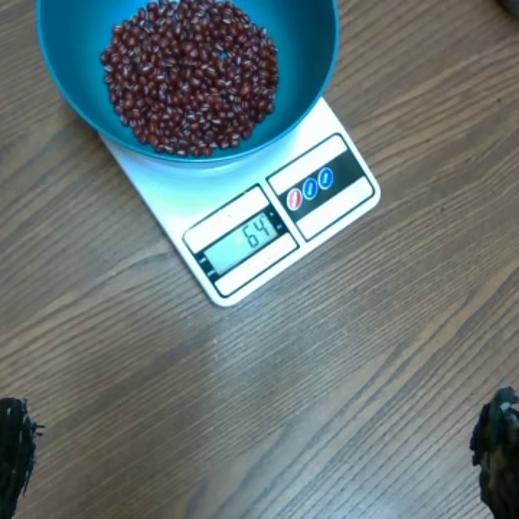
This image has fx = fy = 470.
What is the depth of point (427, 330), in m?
0.363
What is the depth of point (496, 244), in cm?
38.0
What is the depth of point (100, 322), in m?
0.331
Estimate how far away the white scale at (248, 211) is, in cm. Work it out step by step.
Real size ≈ 15.1 cm
Edge pixels: (163, 226), (333, 113)
Apparent size = sqrt((333 - 163)^2 + (226 - 113)^2) = 204 px
Distance from the camera = focal length * real size / apparent size = 470 * 15.1 / 204 = 34.8 cm
